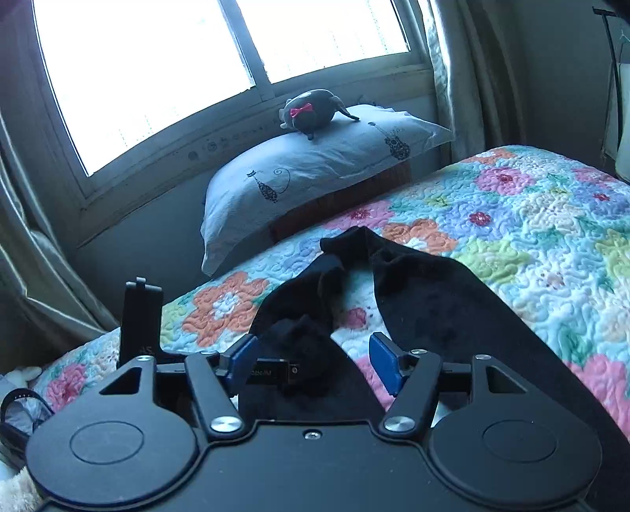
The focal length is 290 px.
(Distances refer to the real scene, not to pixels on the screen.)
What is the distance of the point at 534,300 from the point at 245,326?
0.46 metres

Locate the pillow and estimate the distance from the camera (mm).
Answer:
(315, 169), 637 mm

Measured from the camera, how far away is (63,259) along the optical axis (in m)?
0.67

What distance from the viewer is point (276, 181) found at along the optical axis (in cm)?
63.0

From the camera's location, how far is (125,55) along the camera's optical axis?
0.64m

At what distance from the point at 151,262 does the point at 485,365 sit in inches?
40.30

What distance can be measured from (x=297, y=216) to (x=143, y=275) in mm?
611

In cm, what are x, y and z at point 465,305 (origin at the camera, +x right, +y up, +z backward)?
(20.2, -4.2, -34.8)

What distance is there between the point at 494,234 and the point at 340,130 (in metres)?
0.46

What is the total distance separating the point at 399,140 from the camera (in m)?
0.64

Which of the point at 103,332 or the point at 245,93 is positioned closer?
the point at 103,332

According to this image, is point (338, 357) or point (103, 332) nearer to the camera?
point (338, 357)

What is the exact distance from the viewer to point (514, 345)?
0.903 feet

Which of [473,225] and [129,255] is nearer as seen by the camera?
[473,225]

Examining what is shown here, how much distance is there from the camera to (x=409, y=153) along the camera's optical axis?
65.4 cm

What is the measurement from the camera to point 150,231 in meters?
0.86

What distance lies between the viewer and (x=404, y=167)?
0.73 m

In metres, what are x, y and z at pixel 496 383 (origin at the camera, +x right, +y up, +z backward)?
(0.058, -0.034, -0.074)
